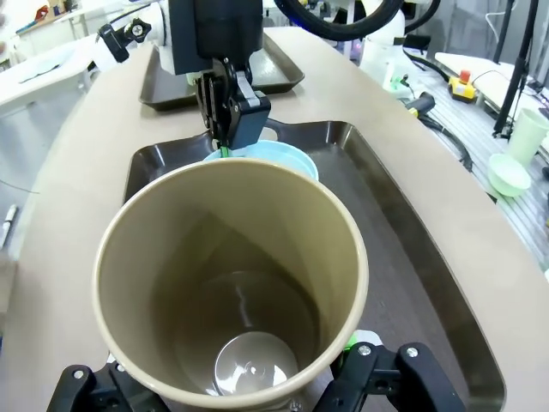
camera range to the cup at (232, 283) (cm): 18.8
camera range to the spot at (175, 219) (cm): 14.4
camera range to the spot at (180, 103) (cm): 47.6
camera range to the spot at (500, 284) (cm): 25.7
